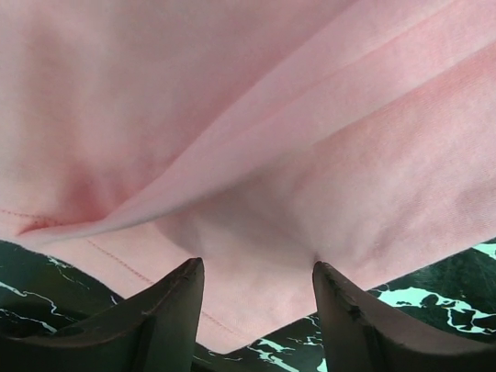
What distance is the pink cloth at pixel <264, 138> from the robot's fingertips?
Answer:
About 6.1 centimeters
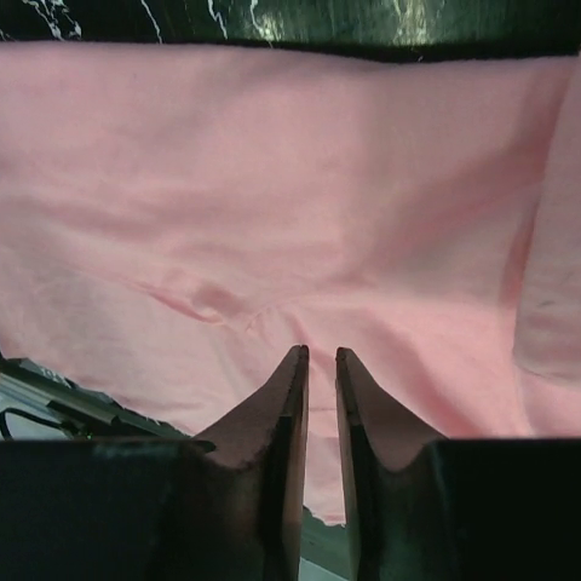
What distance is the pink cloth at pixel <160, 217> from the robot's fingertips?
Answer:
About 12.0 centimeters
